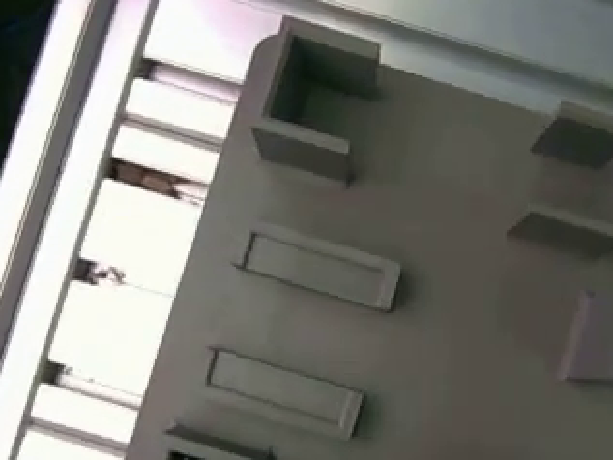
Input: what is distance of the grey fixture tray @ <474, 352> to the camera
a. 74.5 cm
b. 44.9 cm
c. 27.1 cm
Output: c
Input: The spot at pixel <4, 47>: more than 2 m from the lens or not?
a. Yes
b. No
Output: b
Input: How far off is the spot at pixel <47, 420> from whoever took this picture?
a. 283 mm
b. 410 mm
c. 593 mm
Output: a
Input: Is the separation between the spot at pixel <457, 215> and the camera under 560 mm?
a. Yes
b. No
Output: a
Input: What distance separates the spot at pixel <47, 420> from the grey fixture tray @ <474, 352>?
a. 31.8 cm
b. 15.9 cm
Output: b
